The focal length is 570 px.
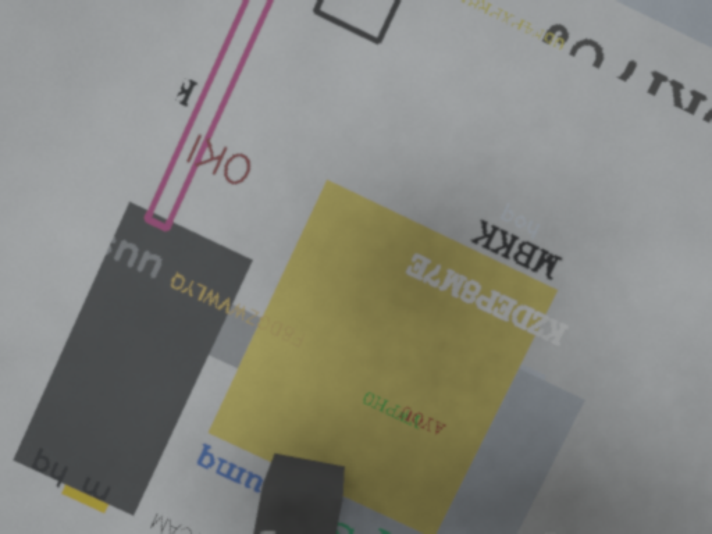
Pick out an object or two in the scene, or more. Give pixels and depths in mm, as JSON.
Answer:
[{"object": "block", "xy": [301, 497], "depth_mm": 148}]

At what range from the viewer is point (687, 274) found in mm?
166

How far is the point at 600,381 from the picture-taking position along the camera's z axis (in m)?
0.168

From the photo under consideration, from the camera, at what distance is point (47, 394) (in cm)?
16.9

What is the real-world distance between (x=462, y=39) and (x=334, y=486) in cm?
13.0

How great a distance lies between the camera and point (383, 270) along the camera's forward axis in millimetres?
166

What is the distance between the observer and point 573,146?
164mm

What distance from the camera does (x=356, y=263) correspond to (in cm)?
16.6

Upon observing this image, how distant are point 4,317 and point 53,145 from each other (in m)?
0.053

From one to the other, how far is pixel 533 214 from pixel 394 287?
46 millimetres

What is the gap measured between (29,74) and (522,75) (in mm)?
142

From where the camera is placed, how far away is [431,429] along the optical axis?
169mm

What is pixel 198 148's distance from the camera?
0.539ft

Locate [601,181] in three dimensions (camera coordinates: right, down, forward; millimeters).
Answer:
(71, -25, 164)

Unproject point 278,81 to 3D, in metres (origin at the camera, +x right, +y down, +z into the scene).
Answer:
(-0.022, -0.053, 0.163)
